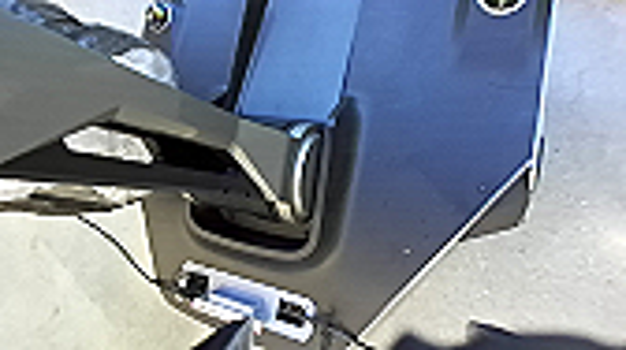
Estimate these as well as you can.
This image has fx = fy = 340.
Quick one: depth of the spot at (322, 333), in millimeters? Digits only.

422

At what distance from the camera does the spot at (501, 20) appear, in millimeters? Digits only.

393

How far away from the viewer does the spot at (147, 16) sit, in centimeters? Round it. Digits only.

58

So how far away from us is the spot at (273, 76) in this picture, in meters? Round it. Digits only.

0.51

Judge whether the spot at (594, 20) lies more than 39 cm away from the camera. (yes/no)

yes

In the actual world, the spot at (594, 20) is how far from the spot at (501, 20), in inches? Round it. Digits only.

13

